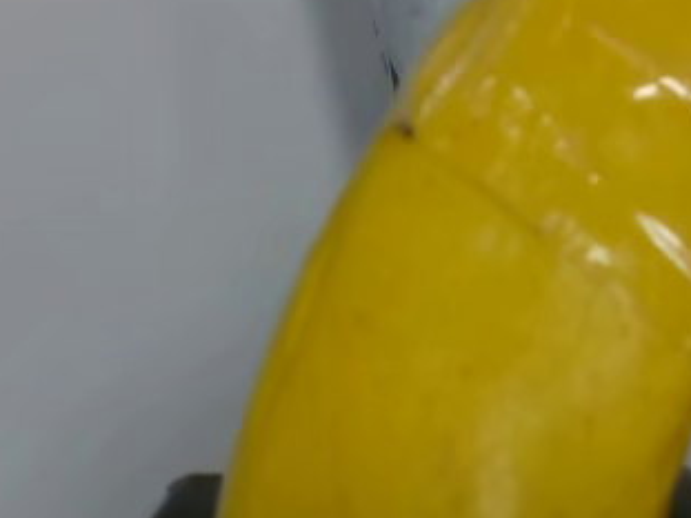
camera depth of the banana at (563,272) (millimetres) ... 82
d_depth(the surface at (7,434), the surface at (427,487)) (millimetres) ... 272
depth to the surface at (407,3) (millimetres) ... 283
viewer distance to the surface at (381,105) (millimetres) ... 328
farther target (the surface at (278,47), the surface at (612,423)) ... surface at (278,47)
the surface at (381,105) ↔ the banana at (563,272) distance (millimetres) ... 249
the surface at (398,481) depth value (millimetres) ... 80
